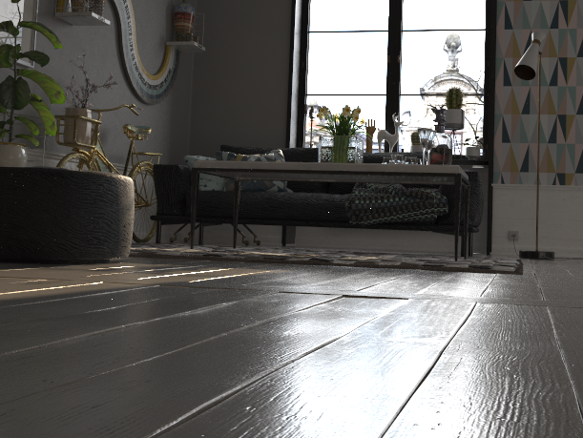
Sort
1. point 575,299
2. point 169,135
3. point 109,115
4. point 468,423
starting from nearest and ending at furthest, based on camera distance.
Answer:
point 468,423
point 575,299
point 109,115
point 169,135

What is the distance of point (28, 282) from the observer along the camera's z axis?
2115 mm

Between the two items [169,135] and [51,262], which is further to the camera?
[169,135]

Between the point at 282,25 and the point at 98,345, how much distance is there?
678 cm

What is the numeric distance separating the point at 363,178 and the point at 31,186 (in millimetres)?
2280

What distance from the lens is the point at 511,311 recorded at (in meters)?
1.76

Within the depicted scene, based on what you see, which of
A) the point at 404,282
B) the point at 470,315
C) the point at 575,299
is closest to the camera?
the point at 470,315

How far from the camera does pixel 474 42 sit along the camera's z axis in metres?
37.5

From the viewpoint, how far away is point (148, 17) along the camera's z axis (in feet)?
22.6

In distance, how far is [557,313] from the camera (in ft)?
5.73

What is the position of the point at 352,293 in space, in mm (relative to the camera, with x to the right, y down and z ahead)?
(152, 184, 2106)

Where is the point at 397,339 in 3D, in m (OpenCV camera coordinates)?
(0.16, 0.18, 1.25)

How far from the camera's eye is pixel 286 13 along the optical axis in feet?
24.9

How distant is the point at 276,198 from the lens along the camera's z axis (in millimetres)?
5852

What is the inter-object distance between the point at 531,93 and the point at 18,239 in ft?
16.8

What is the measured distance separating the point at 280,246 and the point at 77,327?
19.4 feet

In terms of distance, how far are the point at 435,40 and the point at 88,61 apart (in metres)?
33.7

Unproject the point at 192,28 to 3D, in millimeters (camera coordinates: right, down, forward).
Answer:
(-864, -1664, 7323)

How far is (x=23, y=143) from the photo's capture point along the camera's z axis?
17.4 ft

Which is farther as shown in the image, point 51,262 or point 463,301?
point 51,262

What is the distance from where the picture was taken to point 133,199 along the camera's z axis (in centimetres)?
336

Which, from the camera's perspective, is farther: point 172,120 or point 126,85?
point 172,120

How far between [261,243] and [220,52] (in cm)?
180
